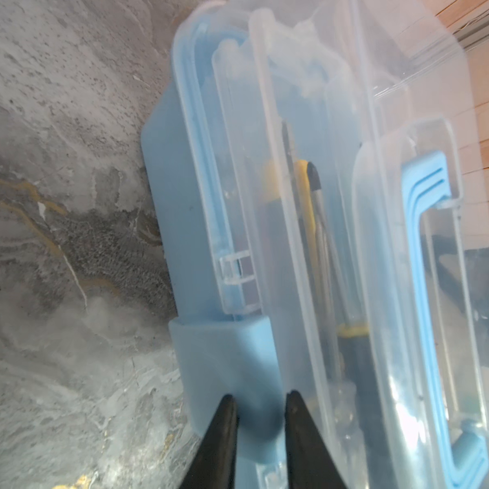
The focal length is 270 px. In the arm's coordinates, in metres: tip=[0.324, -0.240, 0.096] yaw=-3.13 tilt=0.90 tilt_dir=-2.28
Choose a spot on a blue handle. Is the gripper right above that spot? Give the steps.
Blue handle: at (425, 174)
Spot straight below the gripper: (259, 411)
Offset right in the image ~ 0.035 m
Offset up in the image ~ 0.075 m
Image right, in the arm's axes = (cos(yaw), sin(yaw)) = (cos(-3.13), sin(-3.13)) = (-1.000, -0.012)
Image up, in the arm's axes = (-sin(yaw), cos(yaw)) = (0.012, -1.000)
Move = offset right * image right + offset up * image up = 0.035 * (-1.000, -0.012) + 0.075 * (0.012, -1.000) = (-0.034, -0.075) m
Target = tip + move = (0.324, -0.240) + (-0.034, -0.075) = (0.290, -0.315) m
Length of the move = sqrt((-0.034)**2 + (-0.075)**2) = 0.082 m
Lined up (within 0.02 m)? 0.082 >= 0.02, so no
